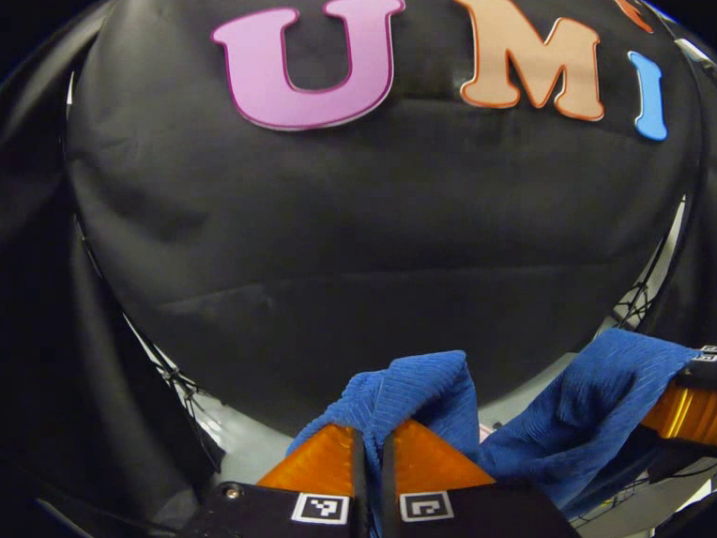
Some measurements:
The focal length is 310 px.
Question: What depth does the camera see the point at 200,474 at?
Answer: 60.4cm

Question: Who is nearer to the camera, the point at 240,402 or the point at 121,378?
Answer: The point at 121,378

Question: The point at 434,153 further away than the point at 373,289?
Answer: No

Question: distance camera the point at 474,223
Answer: 47.8cm

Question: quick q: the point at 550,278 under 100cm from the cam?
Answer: Yes

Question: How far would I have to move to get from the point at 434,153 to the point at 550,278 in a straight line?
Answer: 37.7cm

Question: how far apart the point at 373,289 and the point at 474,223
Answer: 22.5cm

